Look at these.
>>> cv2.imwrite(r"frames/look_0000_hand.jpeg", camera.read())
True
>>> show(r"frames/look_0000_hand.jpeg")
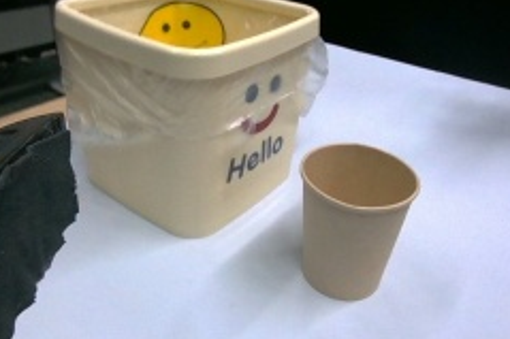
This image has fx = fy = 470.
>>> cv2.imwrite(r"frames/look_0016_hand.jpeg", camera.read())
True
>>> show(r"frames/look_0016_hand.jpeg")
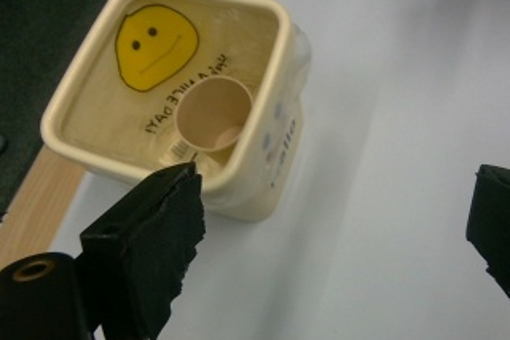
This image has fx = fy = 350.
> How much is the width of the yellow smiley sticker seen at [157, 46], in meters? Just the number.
0.075
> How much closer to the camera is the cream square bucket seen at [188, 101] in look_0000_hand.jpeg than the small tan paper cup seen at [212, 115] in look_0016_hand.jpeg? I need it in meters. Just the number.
0.066
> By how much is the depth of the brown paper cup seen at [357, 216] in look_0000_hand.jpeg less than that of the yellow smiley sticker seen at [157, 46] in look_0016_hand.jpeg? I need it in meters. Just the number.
0.066
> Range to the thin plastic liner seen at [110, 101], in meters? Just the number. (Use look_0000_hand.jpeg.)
0.322
